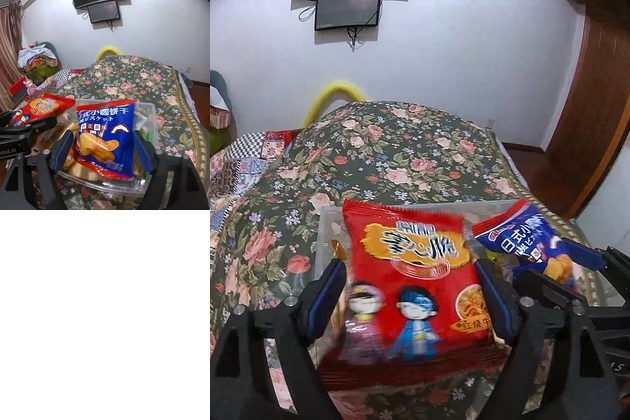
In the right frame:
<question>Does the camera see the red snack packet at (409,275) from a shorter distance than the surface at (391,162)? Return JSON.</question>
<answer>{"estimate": true}</answer>
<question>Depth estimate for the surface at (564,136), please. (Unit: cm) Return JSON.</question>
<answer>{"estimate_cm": 154.9}</answer>
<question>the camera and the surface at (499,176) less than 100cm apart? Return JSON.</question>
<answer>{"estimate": true}</answer>
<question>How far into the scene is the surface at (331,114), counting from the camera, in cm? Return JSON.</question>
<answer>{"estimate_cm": 59.2}</answer>
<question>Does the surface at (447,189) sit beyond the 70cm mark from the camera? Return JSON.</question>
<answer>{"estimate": false}</answer>
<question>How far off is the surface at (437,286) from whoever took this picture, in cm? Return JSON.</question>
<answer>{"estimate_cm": 9.8}</answer>
